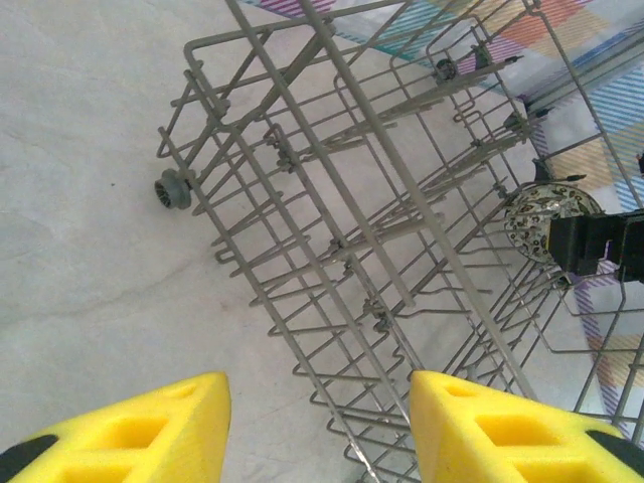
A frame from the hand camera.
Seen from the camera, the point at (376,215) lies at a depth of 19 inches.
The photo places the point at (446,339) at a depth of 19 inches.
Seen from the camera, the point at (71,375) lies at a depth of 11 inches.
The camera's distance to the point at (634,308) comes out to 26 inches.
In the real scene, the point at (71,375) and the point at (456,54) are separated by 24 inches, point to point.
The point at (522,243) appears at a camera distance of 22 inches.
